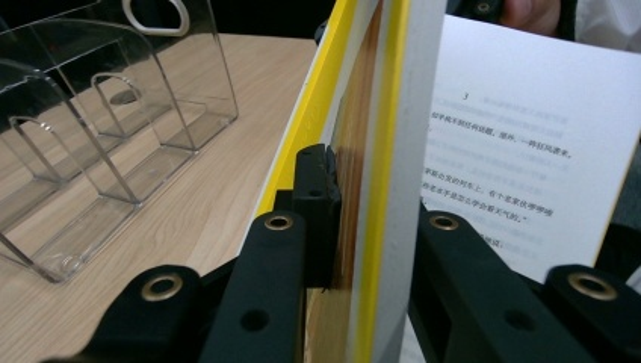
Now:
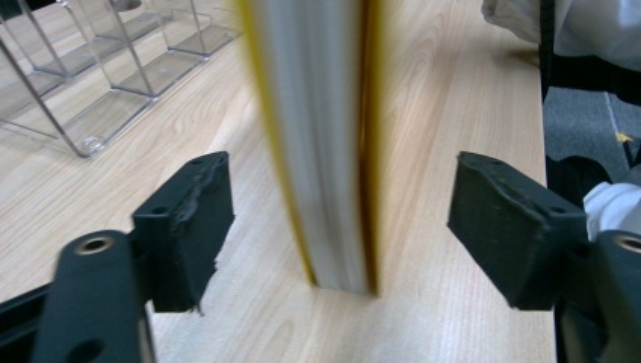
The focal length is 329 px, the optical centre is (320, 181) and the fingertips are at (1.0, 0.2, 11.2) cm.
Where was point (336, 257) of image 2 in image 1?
out of view
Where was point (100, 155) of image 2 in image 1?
[76, 276]
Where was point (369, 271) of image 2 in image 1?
out of view
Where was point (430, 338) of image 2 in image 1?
out of view
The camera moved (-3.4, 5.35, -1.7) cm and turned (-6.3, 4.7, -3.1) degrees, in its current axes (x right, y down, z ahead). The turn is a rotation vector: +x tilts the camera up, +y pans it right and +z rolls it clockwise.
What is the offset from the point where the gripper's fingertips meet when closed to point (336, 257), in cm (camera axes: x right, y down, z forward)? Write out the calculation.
Same point in image 1: out of view, so can't triangulate
Depth by eye ~ 16.1 cm
Right of the camera = (x - centre x) * depth / focal length = (336 - 320) * 16.1 / 329 = 0.8 cm
Down from the camera = (y - centre y) * depth / focal length = (257 - 181) * 16.1 / 329 = 3.7 cm
From the fingertips = (right, down, depth) - fingertips = (0.8, 3.7, 16.1) - (1.0, 0.2, 11.2) = (-0.2, 3.5, 4.9) cm
Would closing now pinch that exact spot? no
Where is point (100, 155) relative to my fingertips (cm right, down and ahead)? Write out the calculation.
Same point in image 1: (76, 276)
Lens distortion: small
Corrected for the turn = (76, 276) rotated by (6.3, -4.7, 3.1) degrees = (34, 228)
Shift in y = 228 - 155 = 73 px
Pixels from centre = 228 - 181 = 47 px
Depth = (focal length * move down - pixels from centre * move ahead) / shift = (329 * 5.35 - 47 * (-1.7)) / 73 = (1760.15 - (-79.9)) / 73 = 1840.05 / 73 = 25.2 cm
Right of the camera ~ -17.0 cm
Down from the camera ~ -2.1 cm
From the fingertips = (right, down, depth) - fingertips = (-17.0, -2.1, 25.2) - (1.0, 0.2, 11.2) = (-18.0, -2.3, 14.0) cm
Would closing now pinch that exact spot? no
